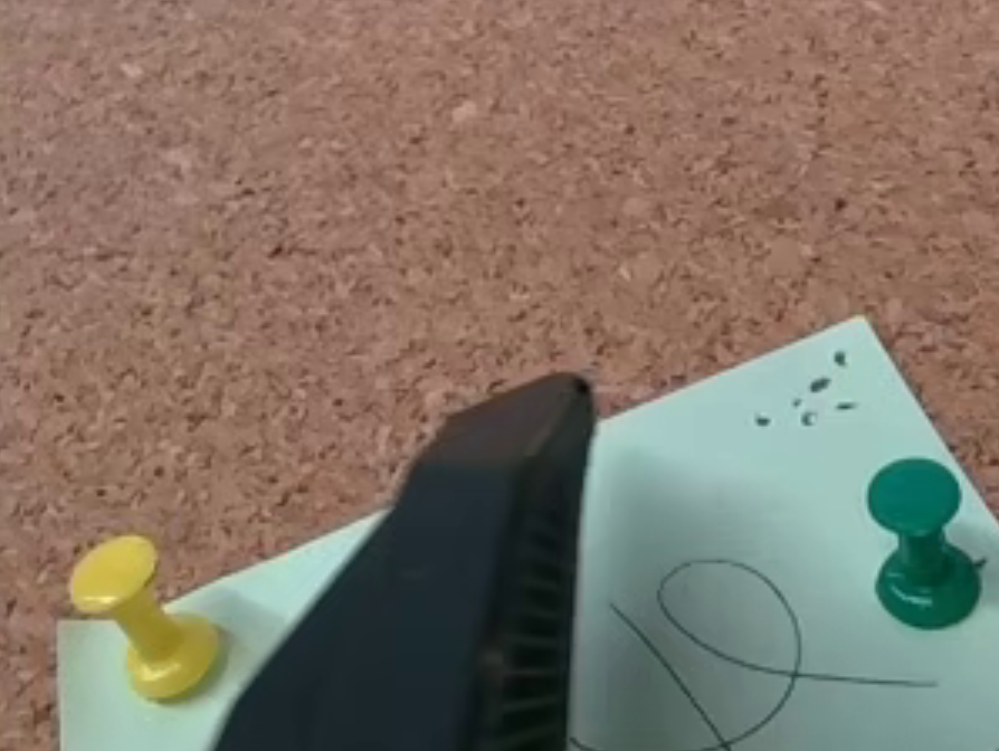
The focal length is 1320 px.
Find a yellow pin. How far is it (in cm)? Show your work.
Position in the image: (142, 615)
Edges: (91, 548), (199, 689)
Apparent size = √((199 − 91)² + (689 − 548)²) = 178 px
Real size ≈ 1.4 cm
Depth = focal length × real size / apparent size = 1320 × 1.4 / 178 = 10.4 cm
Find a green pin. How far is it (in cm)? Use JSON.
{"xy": [916, 538], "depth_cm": 9.3}
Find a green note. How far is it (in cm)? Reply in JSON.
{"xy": [618, 749], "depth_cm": 9.6}
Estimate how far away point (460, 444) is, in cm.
10.0
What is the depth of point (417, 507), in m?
0.091
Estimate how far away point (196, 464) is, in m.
0.123
